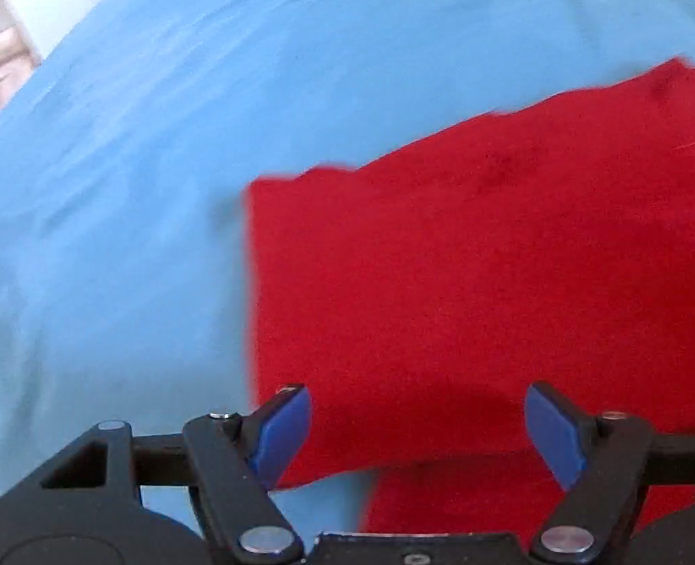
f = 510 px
What's the depth of point (563, 11) in this frame? Roughly is fine. Answer: 13 inches
Roughly how far is point (442, 227) from point (545, 215) in the actual scene? Roughly is fine. Answer: 2 inches
Estimate the true distance between point (434, 126) and point (654, 249). Roughly is fine. Answer: 5 inches
Ranking point (434, 126) and point (654, 249) by distance from the camera, which comes out farther? Answer: point (434, 126)
Let me know the depth of point (7, 291). Roughly is fine. Answer: 10 inches
what depth is point (545, 215) at
Roughly is fine. Answer: 8 inches
